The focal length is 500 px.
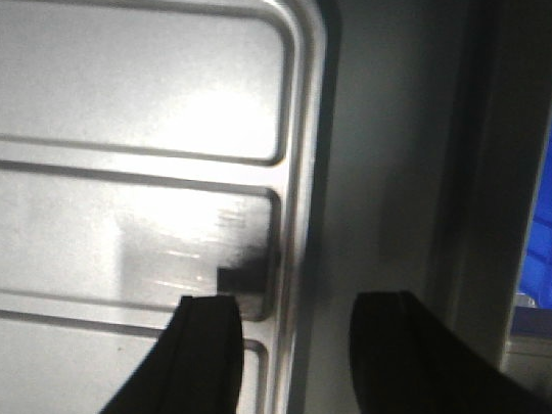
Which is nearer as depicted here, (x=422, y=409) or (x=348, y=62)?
(x=422, y=409)

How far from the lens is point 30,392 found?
16.5 cm

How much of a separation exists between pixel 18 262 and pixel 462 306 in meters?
0.129

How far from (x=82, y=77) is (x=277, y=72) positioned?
0.052m

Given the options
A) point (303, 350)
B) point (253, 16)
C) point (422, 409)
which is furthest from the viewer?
point (303, 350)

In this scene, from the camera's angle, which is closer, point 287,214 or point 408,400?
point 408,400

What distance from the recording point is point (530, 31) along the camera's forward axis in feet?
0.387

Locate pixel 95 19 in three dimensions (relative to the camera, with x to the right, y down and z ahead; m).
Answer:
(-0.047, -0.048, 0.132)

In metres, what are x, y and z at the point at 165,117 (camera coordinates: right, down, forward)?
(-0.030, -0.024, 0.136)

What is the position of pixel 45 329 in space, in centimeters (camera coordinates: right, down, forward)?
(-7.0, 3.7, 15.9)

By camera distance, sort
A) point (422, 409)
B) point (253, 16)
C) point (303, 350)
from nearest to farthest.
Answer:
point (422, 409)
point (253, 16)
point (303, 350)

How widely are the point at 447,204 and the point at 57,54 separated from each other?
112mm

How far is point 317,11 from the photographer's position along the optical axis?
0.125 m

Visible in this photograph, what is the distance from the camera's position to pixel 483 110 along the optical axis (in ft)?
0.424

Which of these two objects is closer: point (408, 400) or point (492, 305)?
point (408, 400)

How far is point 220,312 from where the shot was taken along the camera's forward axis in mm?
106

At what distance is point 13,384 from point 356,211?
4.72 inches

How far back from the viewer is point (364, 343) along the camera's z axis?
96 millimetres

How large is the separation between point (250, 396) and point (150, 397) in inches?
3.32

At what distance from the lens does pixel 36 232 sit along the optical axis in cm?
15.0

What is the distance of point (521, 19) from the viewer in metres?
0.118

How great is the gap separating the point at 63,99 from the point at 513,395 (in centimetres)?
12.5

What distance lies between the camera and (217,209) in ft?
0.464
